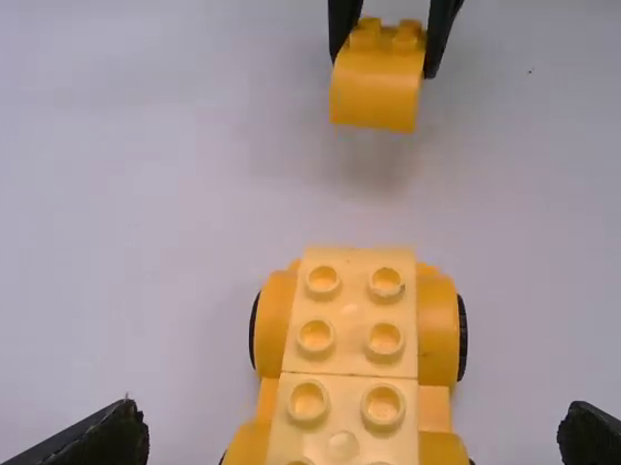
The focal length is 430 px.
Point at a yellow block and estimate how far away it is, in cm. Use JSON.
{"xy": [375, 83], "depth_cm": 15.4}
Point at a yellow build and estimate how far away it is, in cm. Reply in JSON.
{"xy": [351, 447], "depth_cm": 9.0}
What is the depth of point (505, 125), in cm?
21.3
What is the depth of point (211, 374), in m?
0.141
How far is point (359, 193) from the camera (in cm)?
18.9
